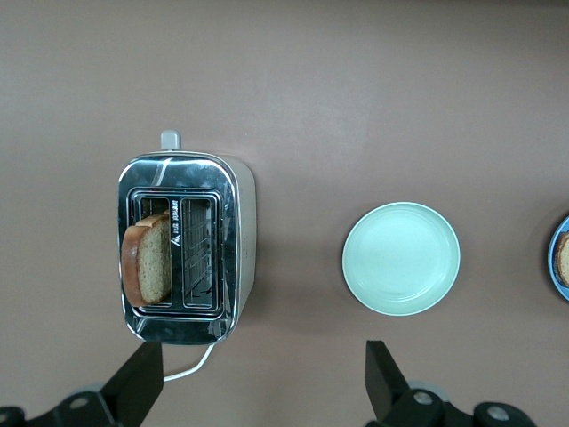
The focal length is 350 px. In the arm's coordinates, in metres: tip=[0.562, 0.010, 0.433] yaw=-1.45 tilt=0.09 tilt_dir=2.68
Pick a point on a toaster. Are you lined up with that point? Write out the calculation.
Toaster: pixel (206, 190)
Spot straight below the gripper: (293, 212)
Gap right in the picture ≈ -0.098 m
Gap up in the picture ≈ 0.054 m
Picture right, in the arm's axes = (cos(yaw), sin(yaw)) = (cos(-1.45), sin(-1.45)) = (0.121, -0.993)
Picture up, in the arm's axes = (-sin(yaw), cos(yaw)) = (0.993, 0.121)
Move = gap right × picture right + gap up × picture up = -0.098 × (0.121, -0.993) + 0.054 × (0.993, 0.121) = (0.042, 0.104) m
New position = tip + move = (0.562, 0.010) + (0.042, 0.104) = (0.604, 0.114) m
Length of the move = √(0.042² + 0.104²) = 0.112 m
Lined up (within 0.02 m)? 0.112 ≥ 0.02, so no
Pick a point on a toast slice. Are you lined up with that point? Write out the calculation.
Toast slice: pixel (145, 251)
Spot straight below the gripper: (293, 212)
Gap right in the picture ≈ -0.166 m
Gap up in the picture ≈ -0.012 m
Picture right, in the arm's axes = (cos(yaw), sin(yaw)) = (cos(-1.45), sin(-1.45)) = (0.121, -0.993)
Picture up, in the arm's axes = (-sin(yaw), cos(yaw)) = (0.993, 0.121)
Move = gap right × picture right + gap up × picture up = -0.166 × (0.121, -0.993) + (-0.012) × (0.993, 0.121) = (-0.032, 0.163) m
New position = tip + move = (0.562, 0.010) + (-0.032, 0.163) = (0.530, 0.173) m
Length of the move = √((-0.032)² + 0.163²) = 0.166 m
Lined up (within 0.02 m)? 0.166 ≥ 0.02, so no
